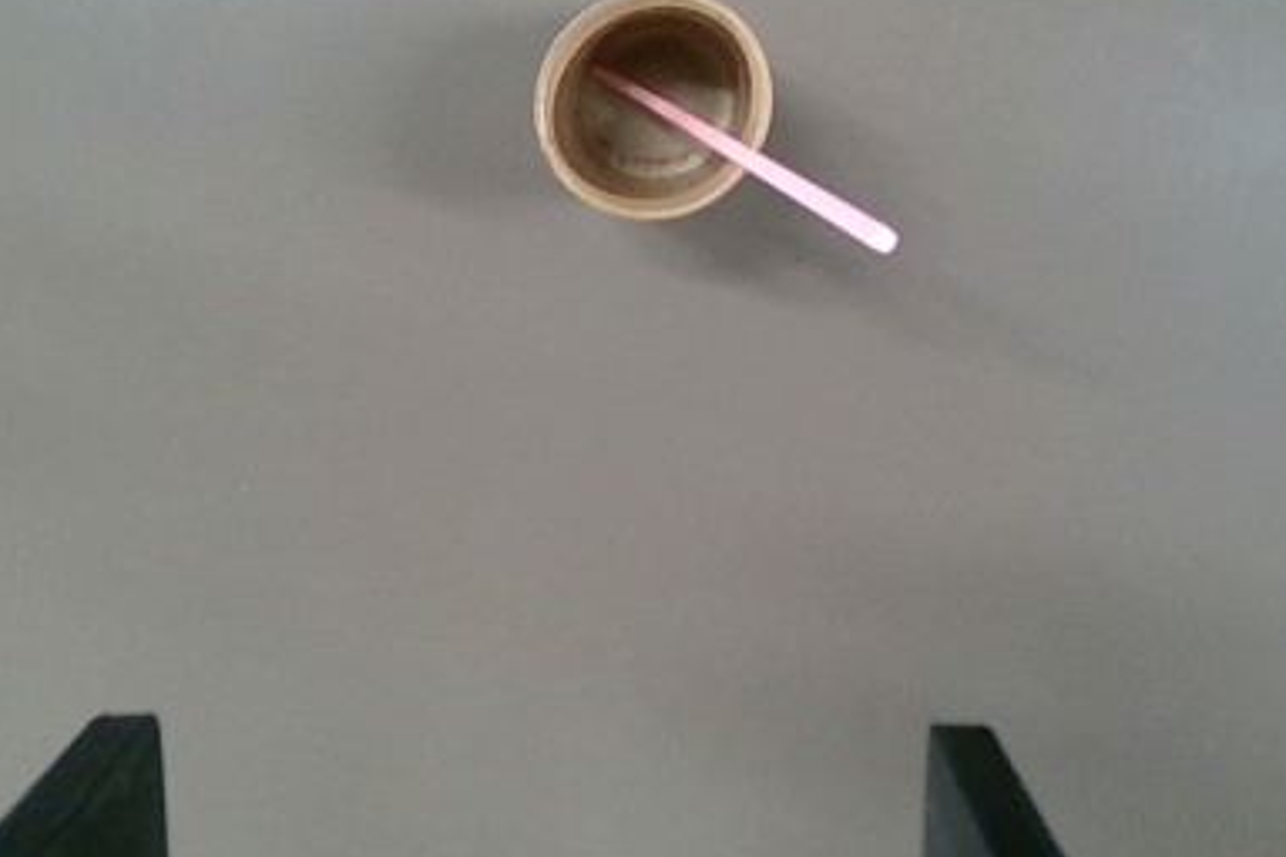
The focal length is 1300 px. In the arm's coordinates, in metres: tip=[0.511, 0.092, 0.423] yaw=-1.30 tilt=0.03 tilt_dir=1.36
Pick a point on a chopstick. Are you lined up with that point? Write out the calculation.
Chopstick: pixel (787, 183)
Going straight down, the gripper lands at: (638, 318)
Gap right in the picture ≈ 0.058 m
Gap up in the picture ≈ 0.063 m
Picture right, in the arm's axes = (cos(yaw), sin(yaw)) = (cos(-1.30), sin(-1.30)) = (0.267, -0.964)
Picture up, in the arm's axes = (-sin(yaw), cos(yaw)) = (0.964, 0.267)
Move = gap right · picture right + gap up · picture up = 0.058 · (0.267, -0.964) + 0.063 · (0.964, 0.267) = (0.076, -0.039) m
Target = tip + move = (0.511, 0.092) + (0.076, -0.039) = (0.587, 0.053) m
Length of the move = √(0.076² + (-0.039)²) = 0.085 m
Lined up (within 0.02 m)? 0.085 ≥ 0.02, so no
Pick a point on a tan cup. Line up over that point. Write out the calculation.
Tan cup: pixel (653, 105)
Going straight down, the gripper lands at: (638, 318)
Gap right in the picture ≈ 0.008 m
Gap up in the picture ≈ 0.093 m
Picture right, in the arm's axes = (cos(yaw), sin(yaw)) = (cos(-1.30), sin(-1.30)) = (0.267, -0.964)
Picture up, in the arm's axes = (-sin(yaw), cos(yaw)) = (0.964, 0.267)
Move = gap right · picture right + gap up · picture up = 0.008 · (0.267, -0.964) + 0.093 · (0.964, 0.267) = (0.092, 0.017) m
Target = tip + move = (0.511, 0.092) + (0.092, 0.017) = (0.603, 0.109) m
Length of the move = √(0.092² + 0.017²) = 0.094 m
Lined up already (within 0.02 m)? 0.094 ≥ 0.02, so no
